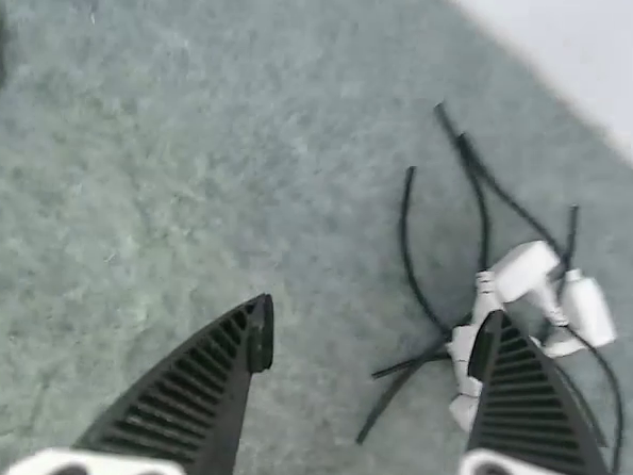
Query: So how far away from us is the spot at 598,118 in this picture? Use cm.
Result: Looks like 38.9cm.
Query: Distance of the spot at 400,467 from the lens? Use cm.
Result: Approximately 32.4cm.
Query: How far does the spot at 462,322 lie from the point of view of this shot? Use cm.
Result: I'd say 34.6cm.
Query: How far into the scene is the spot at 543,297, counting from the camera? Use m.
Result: It's roughly 0.348m from the lens.
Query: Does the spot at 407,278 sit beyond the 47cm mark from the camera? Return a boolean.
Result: false
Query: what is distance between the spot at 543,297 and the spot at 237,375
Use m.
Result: About 0.303m apart.
